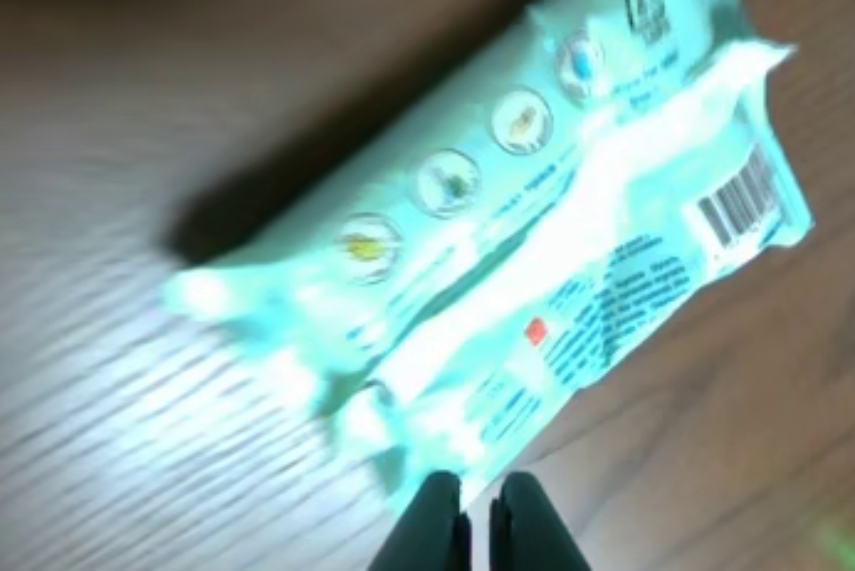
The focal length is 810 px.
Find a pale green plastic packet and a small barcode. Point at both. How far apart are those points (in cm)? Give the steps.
Pale green plastic packet: at (577, 184), depth ≈ 16.4 cm
Small barcode: at (742, 203), depth ≈ 17.5 cm
Offset in the image plane ≈ 3.8 cm
Depth offset = 17.5 - 16.4 = 1.1 cm
Straight-line distance = sqrt(offset in the image plane^2 + depth offset^2) = sqrt(3.8^2 + 1.1^2) = 4.0 cm
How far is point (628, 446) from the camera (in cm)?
22.9
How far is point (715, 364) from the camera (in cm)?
23.4
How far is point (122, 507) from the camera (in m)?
0.167
